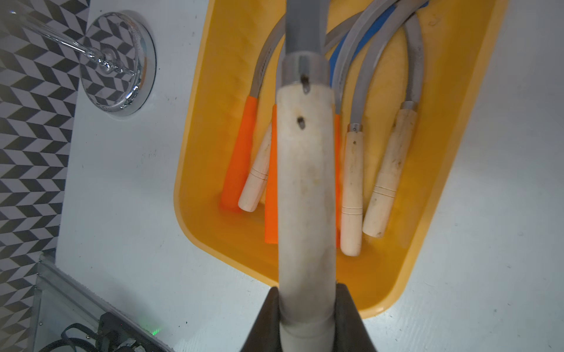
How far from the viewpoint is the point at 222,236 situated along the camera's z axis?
0.243 meters

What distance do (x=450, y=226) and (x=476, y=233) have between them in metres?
0.023

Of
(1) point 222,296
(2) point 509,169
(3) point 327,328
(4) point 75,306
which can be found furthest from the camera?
(4) point 75,306

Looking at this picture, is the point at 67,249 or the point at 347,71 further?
the point at 67,249

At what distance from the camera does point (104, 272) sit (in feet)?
1.164

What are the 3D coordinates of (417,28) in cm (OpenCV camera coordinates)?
(12.7, -13.8, 19.2)

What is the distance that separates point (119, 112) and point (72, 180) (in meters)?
0.176

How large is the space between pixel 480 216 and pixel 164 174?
400 mm

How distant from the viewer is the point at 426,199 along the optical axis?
15.2 centimetres

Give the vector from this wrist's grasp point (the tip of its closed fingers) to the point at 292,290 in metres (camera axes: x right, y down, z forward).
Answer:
(-0.003, -0.018, -0.032)

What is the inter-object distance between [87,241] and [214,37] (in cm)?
41.4

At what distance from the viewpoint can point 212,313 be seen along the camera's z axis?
0.289 metres

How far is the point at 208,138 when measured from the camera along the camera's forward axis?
0.803 ft

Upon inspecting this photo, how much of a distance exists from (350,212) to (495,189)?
0.457 feet

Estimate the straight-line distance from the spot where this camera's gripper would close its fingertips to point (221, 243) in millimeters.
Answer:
159

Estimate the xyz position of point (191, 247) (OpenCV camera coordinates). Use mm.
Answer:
(-142, 96, 295)

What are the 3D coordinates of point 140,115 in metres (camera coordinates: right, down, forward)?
(-0.236, -0.096, 0.317)

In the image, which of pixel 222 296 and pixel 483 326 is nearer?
pixel 483 326

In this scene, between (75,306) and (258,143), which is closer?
(258,143)

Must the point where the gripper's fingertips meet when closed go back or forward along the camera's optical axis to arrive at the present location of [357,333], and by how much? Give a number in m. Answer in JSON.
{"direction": "back", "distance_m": 0.031}

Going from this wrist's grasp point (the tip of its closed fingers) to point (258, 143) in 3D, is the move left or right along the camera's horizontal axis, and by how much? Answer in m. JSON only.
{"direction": "left", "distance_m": 0.041}

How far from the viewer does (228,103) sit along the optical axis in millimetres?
252

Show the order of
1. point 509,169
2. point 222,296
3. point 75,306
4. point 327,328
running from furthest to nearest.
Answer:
point 75,306, point 222,296, point 509,169, point 327,328

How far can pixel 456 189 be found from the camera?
0.200 m

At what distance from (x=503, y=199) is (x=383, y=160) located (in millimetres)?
117

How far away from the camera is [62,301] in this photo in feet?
1.287

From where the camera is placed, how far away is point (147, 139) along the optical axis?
0.315 meters
